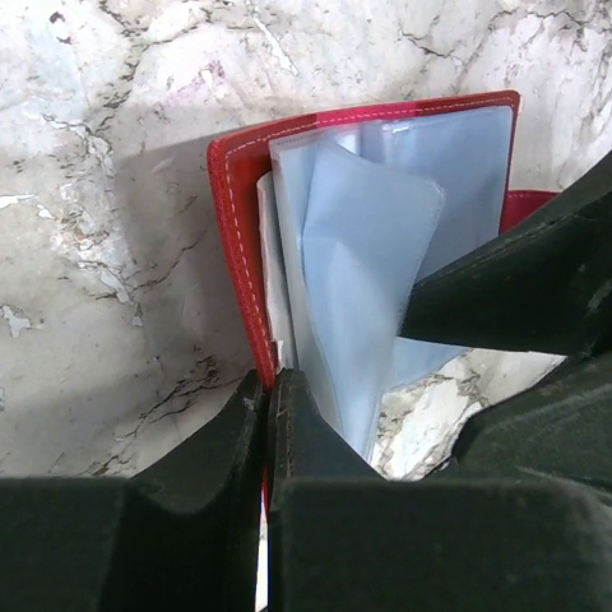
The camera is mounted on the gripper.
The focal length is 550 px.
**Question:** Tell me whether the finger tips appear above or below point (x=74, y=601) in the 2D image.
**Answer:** above

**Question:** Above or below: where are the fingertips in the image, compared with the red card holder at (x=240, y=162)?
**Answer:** below

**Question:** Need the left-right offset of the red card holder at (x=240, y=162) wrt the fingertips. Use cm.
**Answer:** 0.5 cm left

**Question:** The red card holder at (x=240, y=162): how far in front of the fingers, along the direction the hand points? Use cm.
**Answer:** 1.6 cm

